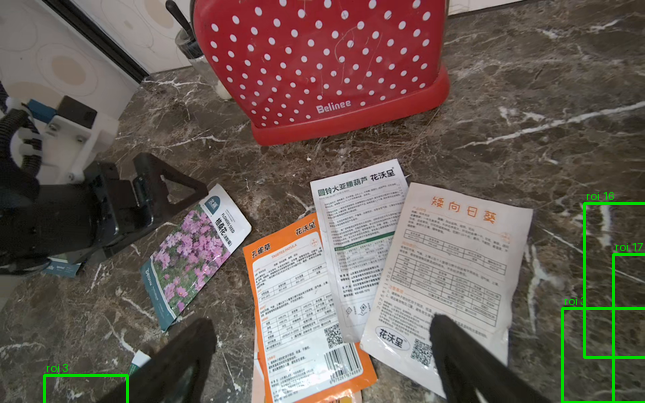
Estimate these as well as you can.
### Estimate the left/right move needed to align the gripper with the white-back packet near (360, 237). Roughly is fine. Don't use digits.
right: four centimetres

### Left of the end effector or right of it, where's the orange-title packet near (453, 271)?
right

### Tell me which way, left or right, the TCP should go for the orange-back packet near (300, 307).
left

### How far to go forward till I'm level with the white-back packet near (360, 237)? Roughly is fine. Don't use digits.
fifteen centimetres

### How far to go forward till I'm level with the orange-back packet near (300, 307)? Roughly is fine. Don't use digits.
eleven centimetres

